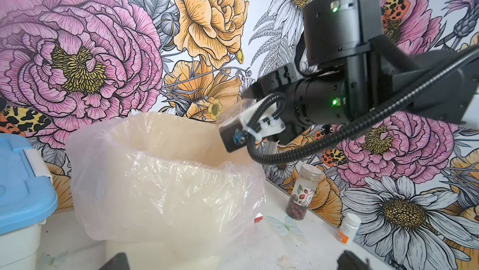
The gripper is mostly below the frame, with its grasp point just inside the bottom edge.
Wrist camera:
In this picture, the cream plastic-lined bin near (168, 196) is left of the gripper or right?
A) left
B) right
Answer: A)
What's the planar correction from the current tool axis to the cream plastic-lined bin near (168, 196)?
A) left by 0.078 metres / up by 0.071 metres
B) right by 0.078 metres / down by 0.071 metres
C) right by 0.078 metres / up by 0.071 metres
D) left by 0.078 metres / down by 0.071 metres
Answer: D)
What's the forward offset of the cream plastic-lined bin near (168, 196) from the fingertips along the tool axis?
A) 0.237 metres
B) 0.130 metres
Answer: B)
